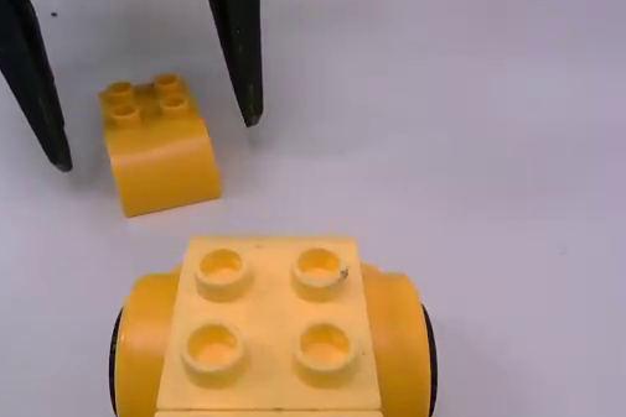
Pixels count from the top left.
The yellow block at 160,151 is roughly 31 millimetres across.
